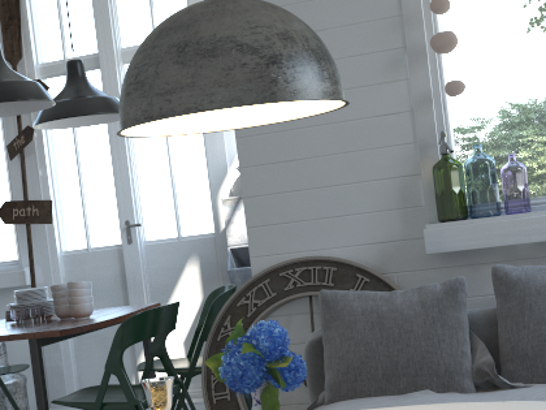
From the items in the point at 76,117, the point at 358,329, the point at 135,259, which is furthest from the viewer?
the point at 135,259

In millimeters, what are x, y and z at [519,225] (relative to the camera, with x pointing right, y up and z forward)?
(1072, -97, 5254)

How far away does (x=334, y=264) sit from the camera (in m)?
5.56

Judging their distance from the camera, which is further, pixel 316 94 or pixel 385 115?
pixel 385 115

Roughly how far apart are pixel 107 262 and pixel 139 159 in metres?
0.80

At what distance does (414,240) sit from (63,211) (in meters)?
3.77

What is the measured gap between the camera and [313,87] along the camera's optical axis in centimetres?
281

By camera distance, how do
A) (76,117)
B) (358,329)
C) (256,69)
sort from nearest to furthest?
(256,69) < (358,329) < (76,117)

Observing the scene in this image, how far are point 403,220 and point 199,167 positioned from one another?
301 centimetres

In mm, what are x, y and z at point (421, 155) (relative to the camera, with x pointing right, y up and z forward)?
(682, 225, 5508)

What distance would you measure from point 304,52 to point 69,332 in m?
3.15

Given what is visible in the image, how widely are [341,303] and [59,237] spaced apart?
13.1ft

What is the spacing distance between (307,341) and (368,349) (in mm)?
359

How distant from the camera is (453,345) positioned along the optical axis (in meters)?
4.85

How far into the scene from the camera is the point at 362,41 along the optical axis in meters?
5.58

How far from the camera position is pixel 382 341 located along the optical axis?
16.1 feet

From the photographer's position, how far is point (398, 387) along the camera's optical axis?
484 cm

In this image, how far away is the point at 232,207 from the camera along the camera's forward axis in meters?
7.52

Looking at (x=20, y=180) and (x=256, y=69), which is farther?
(x=20, y=180)

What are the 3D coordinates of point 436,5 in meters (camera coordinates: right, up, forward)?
(0.71, 0.88, 5.33)

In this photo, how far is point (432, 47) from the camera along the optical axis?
5.36 meters

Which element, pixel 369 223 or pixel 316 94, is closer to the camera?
pixel 316 94

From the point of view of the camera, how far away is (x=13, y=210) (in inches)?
330
